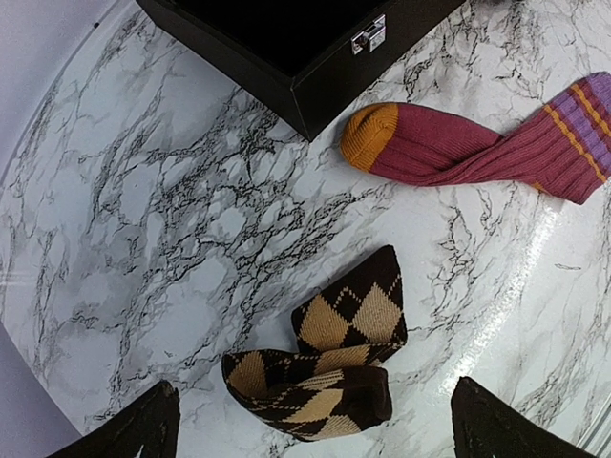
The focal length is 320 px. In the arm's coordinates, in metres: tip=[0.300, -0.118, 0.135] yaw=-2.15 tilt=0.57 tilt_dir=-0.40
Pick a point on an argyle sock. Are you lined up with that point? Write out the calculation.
Argyle sock: at (329, 358)
Where the gripper would land: (335, 336)
Gap right in the picture ≈ -0.003 m
Gap up in the picture ≈ -0.013 m
Picture right, in the arm's axes = (cos(yaw), sin(yaw)) = (cos(-2.15), sin(-2.15)) = (-0.547, -0.837)
Picture up, in the arm's axes = (-sin(yaw), cos(yaw)) = (0.837, -0.547)
Move = gap right × picture right + gap up × picture up = -0.003 × (-0.547, -0.837) + (-0.013) × (0.837, -0.547) = (-0.009, 0.010) m
New position = tip + move = (0.300, -0.118) + (-0.009, 0.010) = (0.291, -0.108) m
Length of the move = √((-0.009)² + 0.010²) = 0.013 m
Lined up (within 0.02 m)? 0.013 < 0.02, so yes
